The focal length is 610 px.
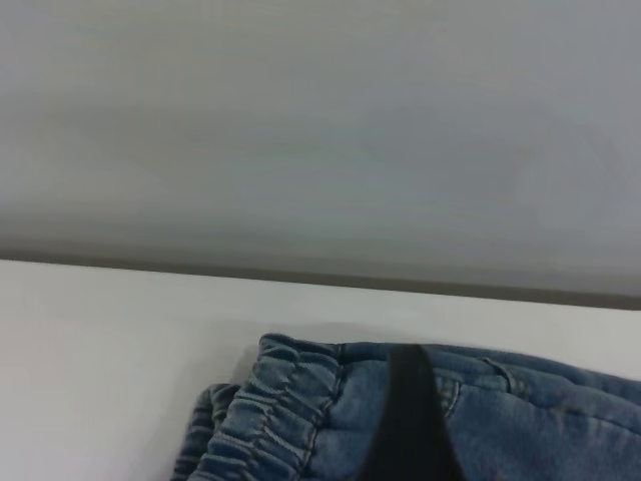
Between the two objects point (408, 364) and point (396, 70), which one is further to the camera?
point (396, 70)

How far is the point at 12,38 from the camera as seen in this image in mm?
324

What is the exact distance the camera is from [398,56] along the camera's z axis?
339 mm

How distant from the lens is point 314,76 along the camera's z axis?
1.148ft

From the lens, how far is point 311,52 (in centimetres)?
34.0

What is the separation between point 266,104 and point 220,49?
0.04 meters

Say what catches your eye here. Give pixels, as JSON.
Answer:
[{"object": "waistband", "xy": [271, 410]}]

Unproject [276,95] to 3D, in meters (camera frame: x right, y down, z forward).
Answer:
(-0.029, -0.088, 0.355)

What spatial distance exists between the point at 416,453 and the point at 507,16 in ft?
0.95

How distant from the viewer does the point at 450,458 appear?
0.284 feet

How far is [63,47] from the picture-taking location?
0.33 metres

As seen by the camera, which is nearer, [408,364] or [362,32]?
[408,364]

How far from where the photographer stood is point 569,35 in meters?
0.33

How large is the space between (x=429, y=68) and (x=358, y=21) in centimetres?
4.8

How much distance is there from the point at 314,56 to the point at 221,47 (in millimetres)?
51

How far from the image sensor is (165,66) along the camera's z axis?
1.109ft

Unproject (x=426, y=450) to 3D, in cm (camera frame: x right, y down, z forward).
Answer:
(1.4, 2.9, 8.8)
